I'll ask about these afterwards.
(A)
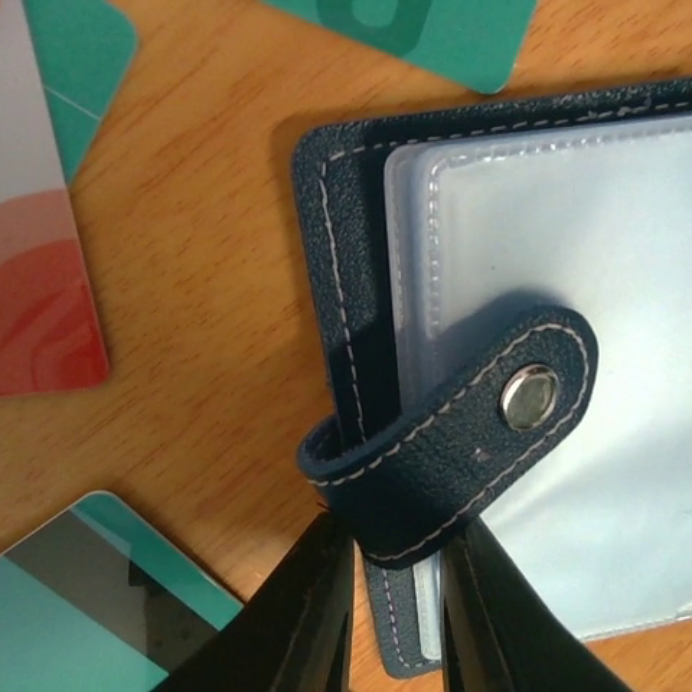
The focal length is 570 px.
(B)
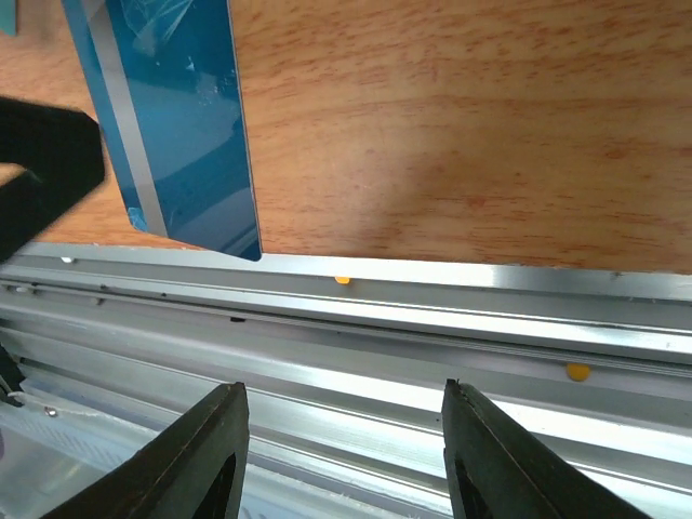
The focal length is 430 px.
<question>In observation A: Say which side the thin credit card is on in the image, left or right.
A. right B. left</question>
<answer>A. right</answer>
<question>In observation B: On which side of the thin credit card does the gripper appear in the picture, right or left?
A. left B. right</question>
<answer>B. right</answer>
